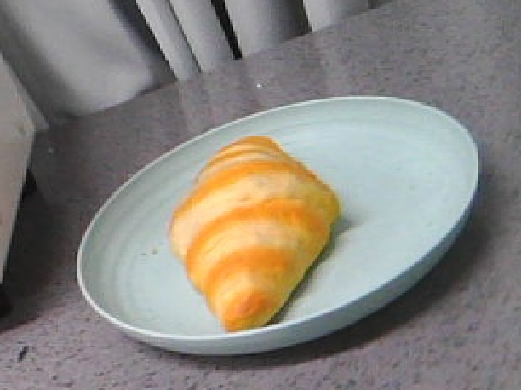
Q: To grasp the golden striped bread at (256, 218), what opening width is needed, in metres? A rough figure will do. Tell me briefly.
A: The width of the golden striped bread at (256, 218) is 0.07 m.
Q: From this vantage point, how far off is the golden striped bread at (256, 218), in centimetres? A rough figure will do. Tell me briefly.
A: The golden striped bread at (256, 218) sits 37 cm from the camera.
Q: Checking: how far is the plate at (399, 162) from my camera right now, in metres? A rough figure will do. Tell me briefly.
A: Relative to the camera, the plate at (399, 162) sits at a depth of 0.43 m.
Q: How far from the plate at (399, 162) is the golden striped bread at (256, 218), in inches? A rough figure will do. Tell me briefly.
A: distance from the golden striped bread at (256, 218) to the plate at (399, 162) is roughly 4 in
